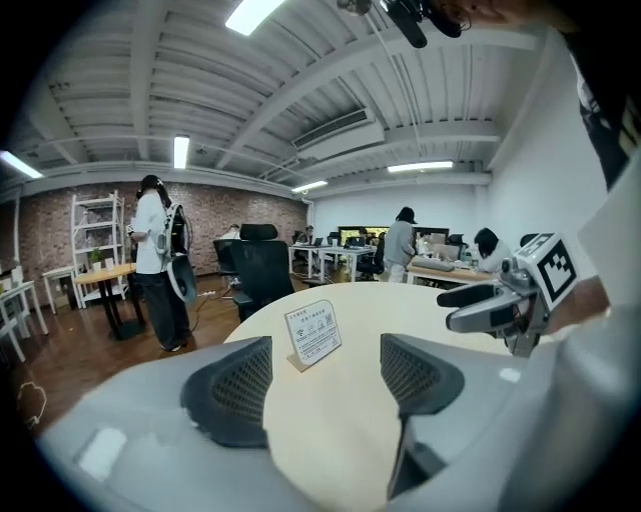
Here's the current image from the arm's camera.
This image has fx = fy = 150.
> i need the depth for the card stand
around 0.27 m
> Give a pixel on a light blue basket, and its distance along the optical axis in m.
not in frame
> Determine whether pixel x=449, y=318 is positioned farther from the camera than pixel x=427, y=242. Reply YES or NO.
NO
